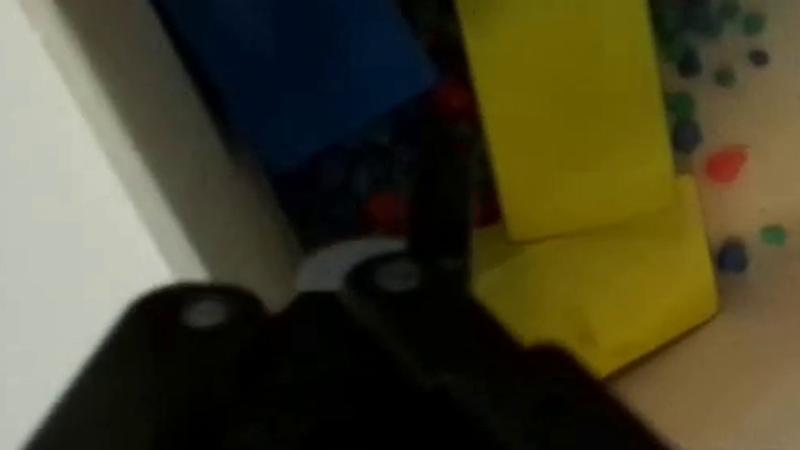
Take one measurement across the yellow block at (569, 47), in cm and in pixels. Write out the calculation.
Real size ≈ 2.8 cm
Opposite edges: (472, 69), (649, 30)
Size in the image = √((649 − 472)² + (69 − 30)²) = 181 px
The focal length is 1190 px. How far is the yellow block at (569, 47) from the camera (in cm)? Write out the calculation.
Distance from the camera = focal length × real size ÷ size in the image = 1190 × 2.8 ÷ 181 = 18.4 cm
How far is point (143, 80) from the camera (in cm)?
15.8
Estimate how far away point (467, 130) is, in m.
0.200
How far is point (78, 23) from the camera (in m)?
0.139
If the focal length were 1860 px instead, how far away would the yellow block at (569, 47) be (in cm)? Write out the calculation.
Distance from the camera = focal length × real size ÷ size in the image = 1860 × 2.8 ÷ 181 = 28.8 cm
